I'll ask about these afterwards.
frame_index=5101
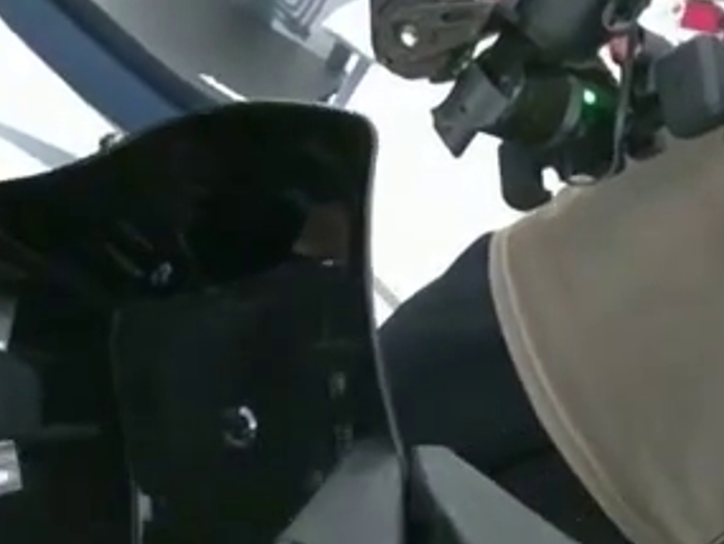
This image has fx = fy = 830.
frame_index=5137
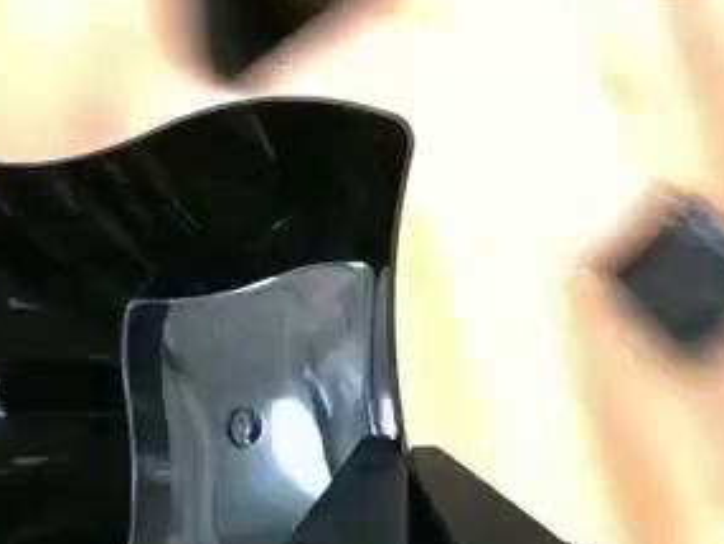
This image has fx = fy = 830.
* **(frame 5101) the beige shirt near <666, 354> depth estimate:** 692 mm.
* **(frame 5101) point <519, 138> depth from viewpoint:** 554 mm.
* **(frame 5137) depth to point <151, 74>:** 397 mm.
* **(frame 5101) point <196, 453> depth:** 168 mm.
